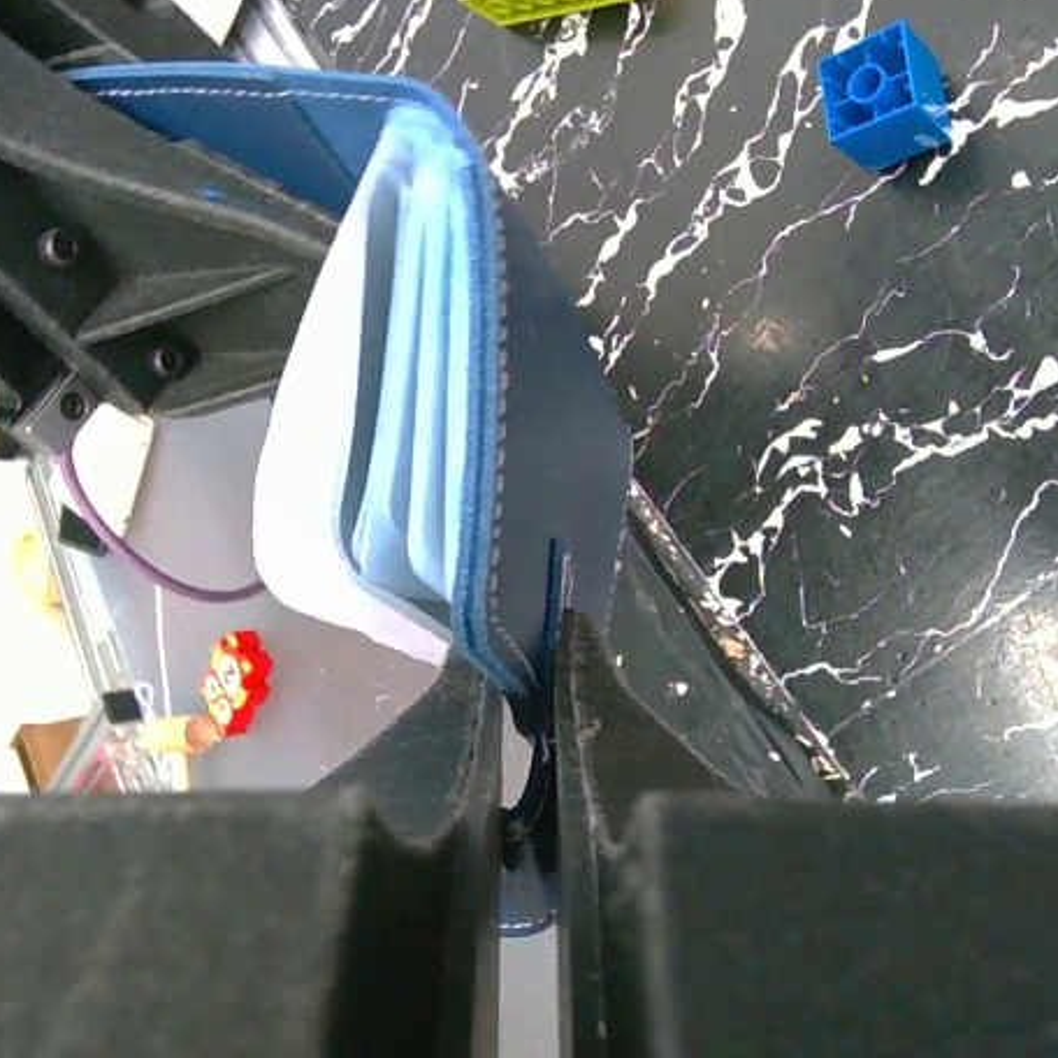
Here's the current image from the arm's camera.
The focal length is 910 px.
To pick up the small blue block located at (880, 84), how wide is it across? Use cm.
I'd say 4.3 centimetres.
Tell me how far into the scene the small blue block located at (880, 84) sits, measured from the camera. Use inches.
It's about 12.5 inches away.
